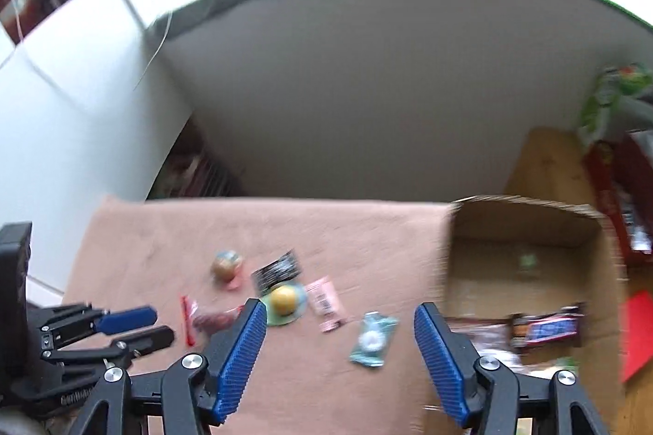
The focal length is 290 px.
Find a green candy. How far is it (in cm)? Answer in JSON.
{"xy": [372, 344], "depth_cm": 23.5}
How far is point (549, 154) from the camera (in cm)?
56.3
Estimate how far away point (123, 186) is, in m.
0.525
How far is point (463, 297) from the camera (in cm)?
23.6
